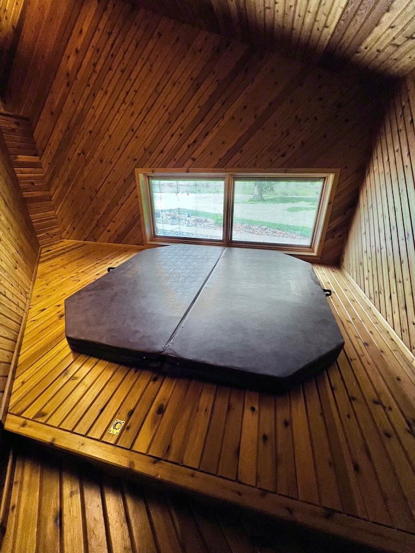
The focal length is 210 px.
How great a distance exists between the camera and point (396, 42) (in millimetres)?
1503

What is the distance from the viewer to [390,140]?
2.06 meters

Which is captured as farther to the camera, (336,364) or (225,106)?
(225,106)

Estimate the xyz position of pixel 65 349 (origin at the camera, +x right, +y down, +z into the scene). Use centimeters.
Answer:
(-104, 53, 153)

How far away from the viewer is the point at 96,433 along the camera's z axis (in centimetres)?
102

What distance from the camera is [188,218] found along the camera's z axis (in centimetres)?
359

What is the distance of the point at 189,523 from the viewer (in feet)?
2.87

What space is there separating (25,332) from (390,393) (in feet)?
8.66

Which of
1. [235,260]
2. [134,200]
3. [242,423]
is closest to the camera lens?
[242,423]

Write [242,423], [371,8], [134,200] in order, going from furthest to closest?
[134,200], [371,8], [242,423]

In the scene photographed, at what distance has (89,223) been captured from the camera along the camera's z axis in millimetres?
3912

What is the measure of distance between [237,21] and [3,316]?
3404 millimetres

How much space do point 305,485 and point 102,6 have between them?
488 cm

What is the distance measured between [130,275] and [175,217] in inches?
70.6

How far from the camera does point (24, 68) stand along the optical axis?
311 centimetres

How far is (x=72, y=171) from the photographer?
142 inches

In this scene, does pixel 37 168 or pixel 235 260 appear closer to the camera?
pixel 235 260

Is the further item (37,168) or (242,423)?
(37,168)

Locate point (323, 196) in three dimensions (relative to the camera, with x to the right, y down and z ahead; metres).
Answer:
(1.61, -1.12, 2.91)

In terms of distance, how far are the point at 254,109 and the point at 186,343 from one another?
115 inches

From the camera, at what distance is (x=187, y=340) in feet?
4.32

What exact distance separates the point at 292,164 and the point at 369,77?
100cm

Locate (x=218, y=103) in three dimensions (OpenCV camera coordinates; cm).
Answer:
(15, -224, 271)
